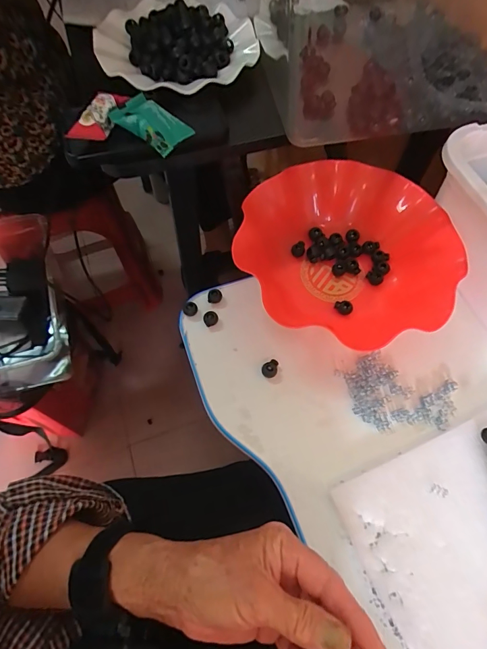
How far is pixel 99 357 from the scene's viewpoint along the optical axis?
3.509ft

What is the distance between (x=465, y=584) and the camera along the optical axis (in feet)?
1.000

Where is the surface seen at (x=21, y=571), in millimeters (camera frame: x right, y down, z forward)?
(-167, 185, 290)

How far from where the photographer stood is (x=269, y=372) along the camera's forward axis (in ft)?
1.263

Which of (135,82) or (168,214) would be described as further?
(168,214)

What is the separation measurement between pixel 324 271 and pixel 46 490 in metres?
0.358

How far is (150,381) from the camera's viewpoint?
1.077 meters

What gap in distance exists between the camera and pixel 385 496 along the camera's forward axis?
33.5 cm

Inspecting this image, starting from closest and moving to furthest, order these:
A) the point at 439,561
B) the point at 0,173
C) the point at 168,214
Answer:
the point at 439,561 < the point at 0,173 < the point at 168,214

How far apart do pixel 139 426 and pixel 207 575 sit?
2.685 ft

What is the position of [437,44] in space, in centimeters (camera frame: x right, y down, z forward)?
(22.1, -32.0, 43.9)

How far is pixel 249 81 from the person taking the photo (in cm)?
43.8

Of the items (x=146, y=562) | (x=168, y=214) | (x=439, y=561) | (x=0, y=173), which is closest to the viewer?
(x=146, y=562)

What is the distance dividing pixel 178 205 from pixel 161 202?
747 mm

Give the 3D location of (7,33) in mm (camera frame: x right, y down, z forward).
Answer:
(-348, -429, 568)

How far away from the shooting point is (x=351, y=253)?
45.2cm

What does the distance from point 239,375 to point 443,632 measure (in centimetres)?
25.9

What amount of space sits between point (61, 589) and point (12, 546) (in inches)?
2.04

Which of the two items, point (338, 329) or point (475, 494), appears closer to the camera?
point (475, 494)

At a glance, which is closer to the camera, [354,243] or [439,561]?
[439,561]

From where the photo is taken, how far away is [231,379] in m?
0.391

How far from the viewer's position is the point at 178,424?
102.1 cm

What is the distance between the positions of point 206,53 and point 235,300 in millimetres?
278
